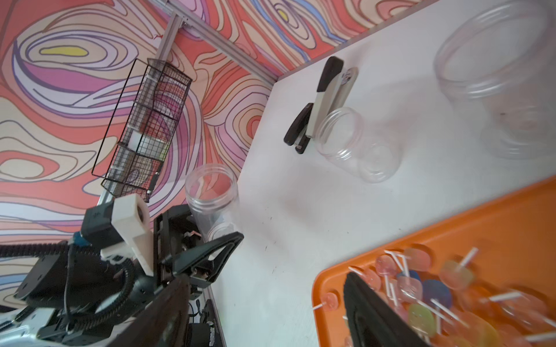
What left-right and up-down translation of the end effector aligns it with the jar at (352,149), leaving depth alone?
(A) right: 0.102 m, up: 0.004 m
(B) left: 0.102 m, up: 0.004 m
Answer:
A
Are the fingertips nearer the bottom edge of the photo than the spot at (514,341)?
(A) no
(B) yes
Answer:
A
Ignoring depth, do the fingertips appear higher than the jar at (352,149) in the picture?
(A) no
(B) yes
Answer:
A
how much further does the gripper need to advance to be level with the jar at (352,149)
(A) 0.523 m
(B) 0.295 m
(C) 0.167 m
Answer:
C
